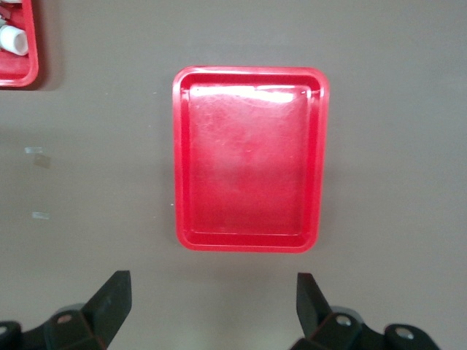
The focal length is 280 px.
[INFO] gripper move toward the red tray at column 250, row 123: 4.2cm right, 11.4cm up, 36.8cm forward
